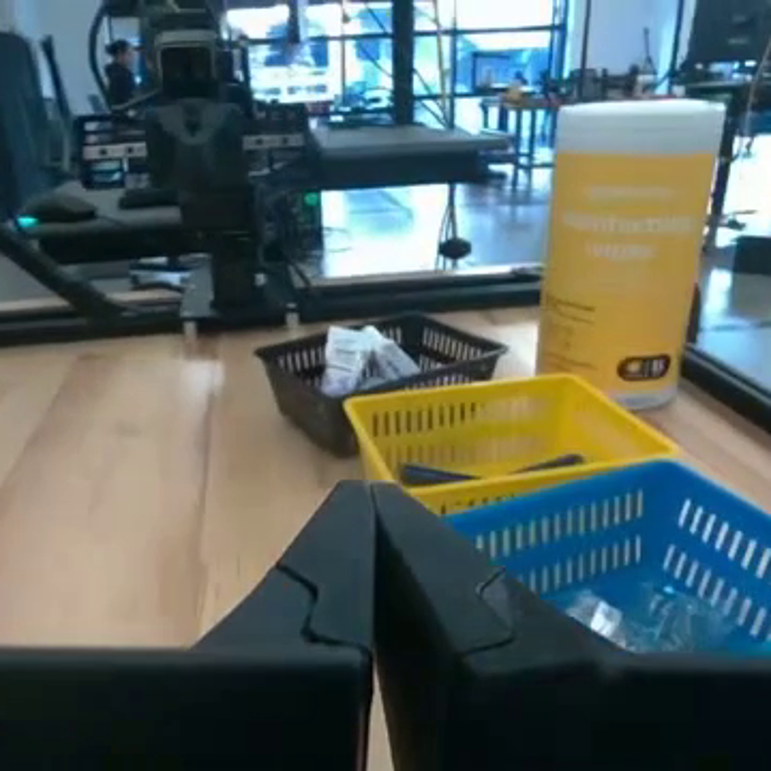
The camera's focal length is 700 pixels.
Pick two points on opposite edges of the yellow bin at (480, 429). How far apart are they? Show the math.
True size ~ 15.7 cm
Edge pixels: (361, 459), (649, 428)
Size in the image = sqrt((649 - 361)**2 + (459 - 428)**2) = 290 px
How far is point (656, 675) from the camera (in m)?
0.035
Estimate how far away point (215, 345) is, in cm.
69.6
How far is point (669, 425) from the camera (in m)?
0.498
